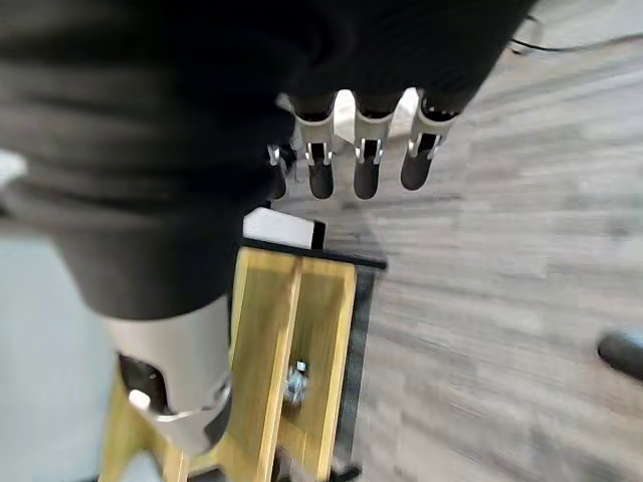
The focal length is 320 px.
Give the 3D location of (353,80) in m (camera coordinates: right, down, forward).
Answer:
(0.010, -0.036, 0.066)

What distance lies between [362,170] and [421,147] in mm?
35

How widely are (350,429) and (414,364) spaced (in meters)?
0.256

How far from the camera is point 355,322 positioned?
812mm

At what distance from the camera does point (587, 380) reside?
48.2 cm

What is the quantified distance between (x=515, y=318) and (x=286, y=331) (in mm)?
422

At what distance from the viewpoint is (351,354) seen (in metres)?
0.810

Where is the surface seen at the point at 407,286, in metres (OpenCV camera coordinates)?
(0.228, 0.072, 0.717)

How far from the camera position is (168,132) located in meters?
0.046

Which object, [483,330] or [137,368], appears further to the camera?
[483,330]

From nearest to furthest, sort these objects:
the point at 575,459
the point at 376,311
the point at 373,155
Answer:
the point at 373,155
the point at 575,459
the point at 376,311

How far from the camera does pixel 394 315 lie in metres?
0.732

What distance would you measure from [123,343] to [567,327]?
642 millimetres

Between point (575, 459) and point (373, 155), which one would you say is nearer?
point (373, 155)

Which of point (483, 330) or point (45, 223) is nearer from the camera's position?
point (45, 223)

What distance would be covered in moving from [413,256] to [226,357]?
68.5cm

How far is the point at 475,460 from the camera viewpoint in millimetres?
580

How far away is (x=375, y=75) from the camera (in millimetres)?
65

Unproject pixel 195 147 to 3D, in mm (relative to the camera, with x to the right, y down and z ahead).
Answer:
(-17, -17, 50)

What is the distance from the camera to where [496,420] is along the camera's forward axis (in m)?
0.564

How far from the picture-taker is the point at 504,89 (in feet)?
2.012

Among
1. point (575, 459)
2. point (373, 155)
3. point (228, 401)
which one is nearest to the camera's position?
point (228, 401)
